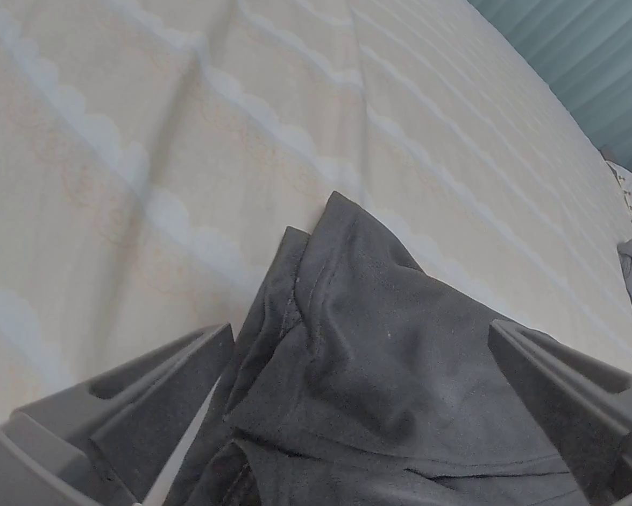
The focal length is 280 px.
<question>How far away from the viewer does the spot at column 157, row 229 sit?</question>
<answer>Its depth is about 11.2 centimeters.</answer>
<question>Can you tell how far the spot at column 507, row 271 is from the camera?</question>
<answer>20.4 centimeters from the camera.</answer>
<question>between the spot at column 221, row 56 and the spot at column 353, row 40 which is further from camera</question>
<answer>I'd go with the spot at column 353, row 40.</answer>
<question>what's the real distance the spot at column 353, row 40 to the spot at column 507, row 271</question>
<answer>approx 24.6 centimeters</answer>
